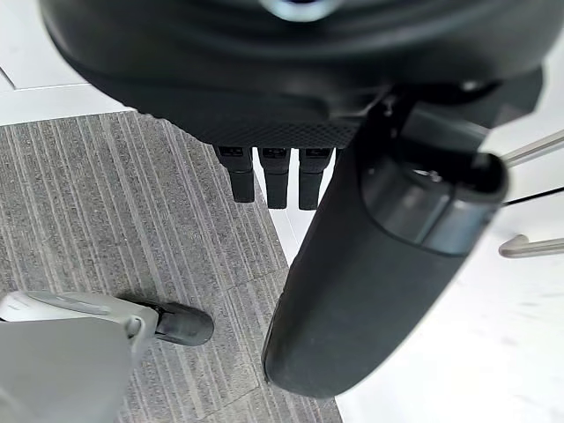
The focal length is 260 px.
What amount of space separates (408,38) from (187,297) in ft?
1.951

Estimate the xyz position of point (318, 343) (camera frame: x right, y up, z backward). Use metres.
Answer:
(0.006, -0.029, -0.063)

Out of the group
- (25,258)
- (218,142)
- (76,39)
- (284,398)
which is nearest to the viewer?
(76,39)

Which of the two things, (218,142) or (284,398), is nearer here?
(218,142)

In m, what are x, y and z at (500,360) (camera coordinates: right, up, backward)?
(0.189, -0.125, -0.238)

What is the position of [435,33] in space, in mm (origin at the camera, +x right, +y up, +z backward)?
(21, 28, -39)

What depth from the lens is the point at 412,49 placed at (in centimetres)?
4.1

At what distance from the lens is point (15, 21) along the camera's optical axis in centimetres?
32.4

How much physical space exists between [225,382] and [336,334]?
1.933 ft

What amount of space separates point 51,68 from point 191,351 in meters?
0.555

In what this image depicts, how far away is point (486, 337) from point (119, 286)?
1.928 feet

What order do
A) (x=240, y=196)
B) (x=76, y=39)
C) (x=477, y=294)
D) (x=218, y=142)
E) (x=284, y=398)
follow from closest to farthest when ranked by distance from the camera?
(x=76, y=39), (x=218, y=142), (x=240, y=196), (x=477, y=294), (x=284, y=398)

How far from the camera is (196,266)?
0.571 m

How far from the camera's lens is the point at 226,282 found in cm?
58.5

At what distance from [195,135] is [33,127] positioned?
67.5 cm

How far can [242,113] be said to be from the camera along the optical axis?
61mm

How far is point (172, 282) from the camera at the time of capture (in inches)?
21.57

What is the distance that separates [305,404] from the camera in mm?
588

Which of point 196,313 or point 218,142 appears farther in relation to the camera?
point 196,313

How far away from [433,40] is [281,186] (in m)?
0.133

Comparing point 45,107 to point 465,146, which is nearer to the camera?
point 465,146

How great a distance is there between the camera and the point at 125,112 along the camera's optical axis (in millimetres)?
585

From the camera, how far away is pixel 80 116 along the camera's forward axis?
549mm
